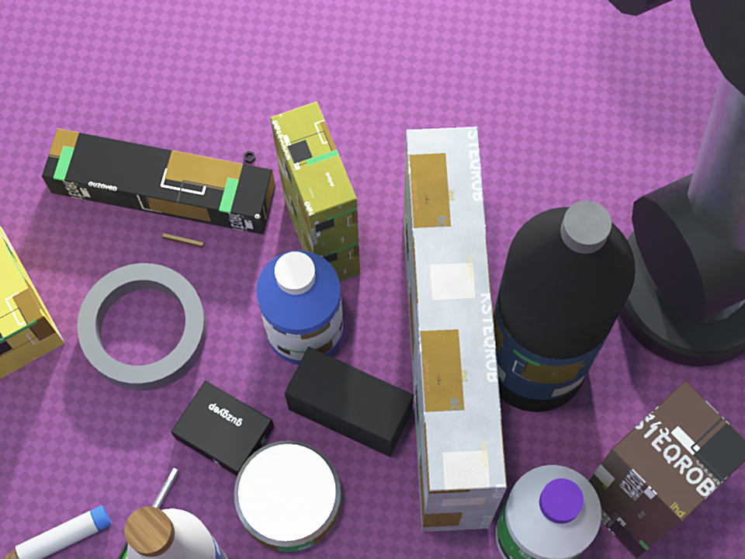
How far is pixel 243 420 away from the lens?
1096 mm

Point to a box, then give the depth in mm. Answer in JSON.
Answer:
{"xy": [665, 469], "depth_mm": 927}

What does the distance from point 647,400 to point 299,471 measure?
29.9cm

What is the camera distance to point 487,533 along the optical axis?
1089 mm

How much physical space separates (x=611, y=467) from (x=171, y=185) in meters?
0.450

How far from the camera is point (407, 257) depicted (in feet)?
3.724

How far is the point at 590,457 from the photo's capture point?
3.641ft

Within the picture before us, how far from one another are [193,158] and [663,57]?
441 mm

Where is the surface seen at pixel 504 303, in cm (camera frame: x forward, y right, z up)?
(96.0, 9.4, -1.7)

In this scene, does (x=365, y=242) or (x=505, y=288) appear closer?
(x=505, y=288)

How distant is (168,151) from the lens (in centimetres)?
116.5

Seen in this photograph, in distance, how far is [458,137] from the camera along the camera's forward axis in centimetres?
101.8

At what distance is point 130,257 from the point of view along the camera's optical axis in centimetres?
117.3

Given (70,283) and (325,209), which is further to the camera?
(70,283)

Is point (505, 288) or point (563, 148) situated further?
point (563, 148)

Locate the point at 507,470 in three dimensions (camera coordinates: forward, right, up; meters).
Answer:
(1.107, 0.112, -0.157)

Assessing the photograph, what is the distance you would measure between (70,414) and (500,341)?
0.373 m

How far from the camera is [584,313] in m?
0.897
